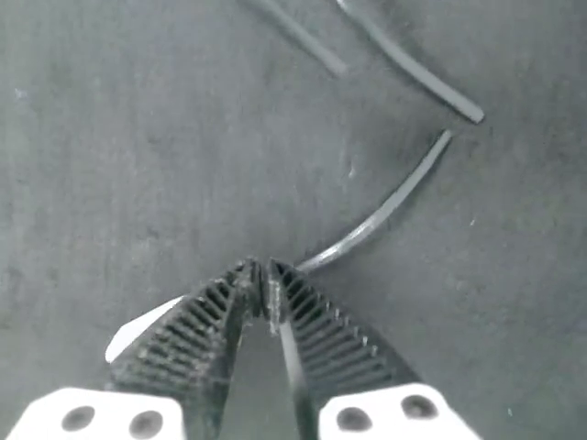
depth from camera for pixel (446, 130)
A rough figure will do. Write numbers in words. one hundred sixty-six millimetres
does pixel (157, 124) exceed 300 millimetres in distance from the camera no
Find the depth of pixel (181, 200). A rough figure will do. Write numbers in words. one hundred eighty-two millimetres
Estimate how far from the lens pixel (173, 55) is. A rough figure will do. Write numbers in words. one hundred sixty-one millimetres
